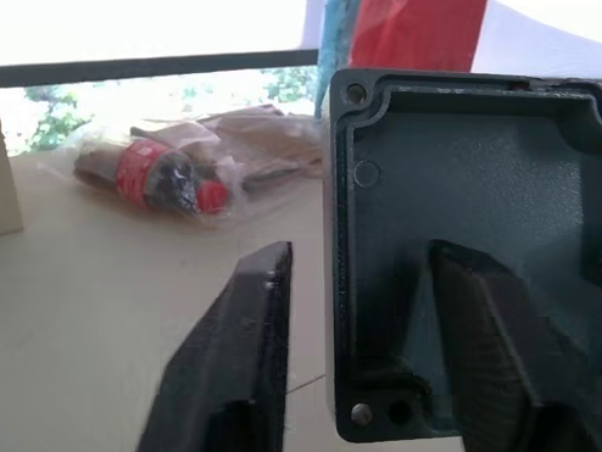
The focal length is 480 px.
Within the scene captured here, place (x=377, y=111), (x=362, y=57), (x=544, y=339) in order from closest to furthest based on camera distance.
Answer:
(x=544, y=339) < (x=377, y=111) < (x=362, y=57)

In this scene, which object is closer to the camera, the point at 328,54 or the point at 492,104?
the point at 492,104

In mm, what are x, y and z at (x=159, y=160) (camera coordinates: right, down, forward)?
(-126, -59, 430)

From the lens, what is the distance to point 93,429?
27.0 cm

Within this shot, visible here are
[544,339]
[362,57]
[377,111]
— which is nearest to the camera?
[544,339]

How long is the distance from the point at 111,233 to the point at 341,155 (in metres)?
0.366

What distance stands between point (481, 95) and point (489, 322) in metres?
0.053

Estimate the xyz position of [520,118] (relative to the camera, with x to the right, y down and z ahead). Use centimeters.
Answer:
(5.1, -2.5, 10.9)

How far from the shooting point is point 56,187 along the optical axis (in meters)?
0.469

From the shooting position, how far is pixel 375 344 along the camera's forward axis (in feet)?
0.331

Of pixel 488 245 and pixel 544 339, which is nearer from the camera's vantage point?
pixel 544 339

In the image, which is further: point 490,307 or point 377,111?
point 377,111

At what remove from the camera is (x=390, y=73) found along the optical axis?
0.314 feet

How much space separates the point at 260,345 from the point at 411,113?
65 mm

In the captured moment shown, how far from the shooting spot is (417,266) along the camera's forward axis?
0.104 meters

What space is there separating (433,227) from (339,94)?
3.6 centimetres

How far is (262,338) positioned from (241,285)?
0.62 inches

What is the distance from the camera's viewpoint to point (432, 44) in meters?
0.507

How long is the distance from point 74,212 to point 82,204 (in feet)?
0.047

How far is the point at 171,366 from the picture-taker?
0.066 meters

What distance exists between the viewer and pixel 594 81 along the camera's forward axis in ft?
0.330

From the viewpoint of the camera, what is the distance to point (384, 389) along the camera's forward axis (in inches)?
3.73

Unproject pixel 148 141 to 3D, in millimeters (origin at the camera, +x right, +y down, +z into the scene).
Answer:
(-141, -78, 448)
